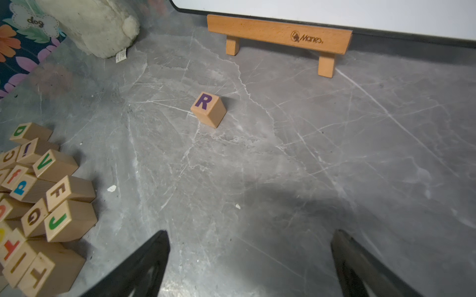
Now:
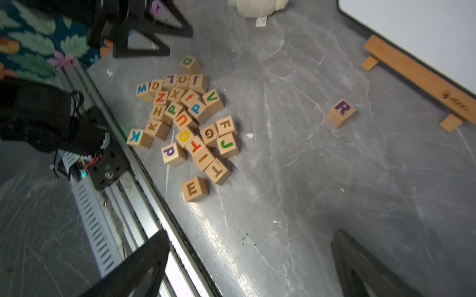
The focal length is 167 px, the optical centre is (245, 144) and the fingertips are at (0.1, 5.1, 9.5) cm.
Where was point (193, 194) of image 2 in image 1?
out of view
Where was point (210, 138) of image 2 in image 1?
[35, 224]
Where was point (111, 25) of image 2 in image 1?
out of view
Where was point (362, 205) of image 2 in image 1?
[267, 214]
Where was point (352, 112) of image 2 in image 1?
[216, 102]
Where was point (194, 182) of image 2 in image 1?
out of view
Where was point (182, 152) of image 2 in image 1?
out of view
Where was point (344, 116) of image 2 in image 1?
[207, 110]
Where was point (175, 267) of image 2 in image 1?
out of view
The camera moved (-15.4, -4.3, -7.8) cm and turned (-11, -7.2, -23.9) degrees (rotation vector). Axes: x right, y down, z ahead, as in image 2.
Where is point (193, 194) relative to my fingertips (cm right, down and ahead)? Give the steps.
In image 1: out of view, so can't triangulate
Estimated depth ~ 27.0 cm
Right of the camera ~ -8.4 cm
Down from the camera ~ 7.4 cm
From the fingertips = (right, down, depth) - fingertips = (-8.4, 7.4, 27.0) - (0.1, 5.1, 9.5) = (-8.5, 2.3, 17.5) cm
Between the fingers? no
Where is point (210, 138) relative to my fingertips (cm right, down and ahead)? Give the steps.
In image 1: (35, 224)
Lens distortion: small
Corrected for the turn = (35, 224) rotated by (11, 7.2, 23.9) degrees = (80, 109)
Disparity in x = 80 - 210 = -130 px
Pixels from centre = 80 - 245 = -165 px
Depth = (focal length * move right - pixels from centre * move ahead) / disparity = (167 * (-15.4) - (-165) * (-7.8)) / (-130) = (-2571.8 - 1287) / (-130) = -3858.8 / (-130) = 29.7 cm
Right of the camera = (x - centre x) * depth / focal length = (210 - 245) * 29.7 / 167 = -6.2 cm
Down from the camera = (y - centre y) * depth / focal length = (138 - 144) * 29.7 / 167 = -1.1 cm
From the fingertips = (right, down, depth) - fingertips = (-6.2, -1.1, 29.7) - (0.1, 5.1, 9.5) = (-6.3, -6.2, 20.2) cm
Between the fingers? no
